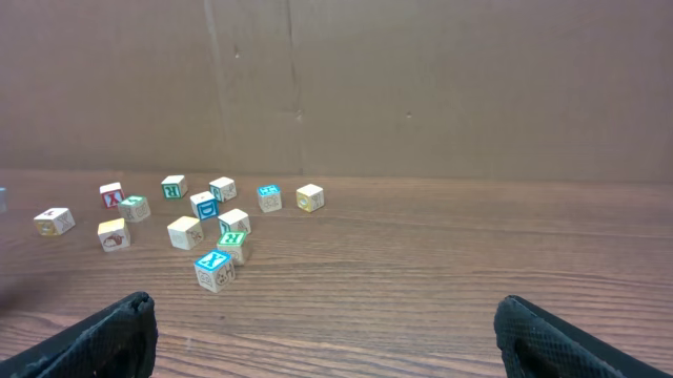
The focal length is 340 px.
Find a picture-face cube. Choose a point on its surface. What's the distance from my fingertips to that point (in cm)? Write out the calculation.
Where the fingertips would meet: pixel (332, 312), depth ≈ 9.5 cm
Picture-face cube: pixel (185, 231), depth ≈ 43.3 cm
Ahead = object depth − fingertip depth = 43.3 − 9.5 = 33.8 cm
Right of the fingertips ≈ -18.8 cm
Down from the fingertips ≈ 2.1 cm
Total distance = √(ahead² + right² + down²) = √(33.8² + (-18.8)² + 2.1²) = 38.7 cm
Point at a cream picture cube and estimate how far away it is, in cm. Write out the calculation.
Position in the image: (309, 193)
Edges: (296, 199), (323, 196)
Size in pixels = √((323 − 296)² + (199 − 196)²) = 27 px
Actual size ≈ 4.0 cm
Distance = focal length × actual size ÷ size in pixels = 340 × 4.0 ÷ 27 = 50.4 cm
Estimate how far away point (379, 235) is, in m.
0.46
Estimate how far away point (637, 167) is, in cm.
55.6
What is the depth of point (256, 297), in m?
0.36
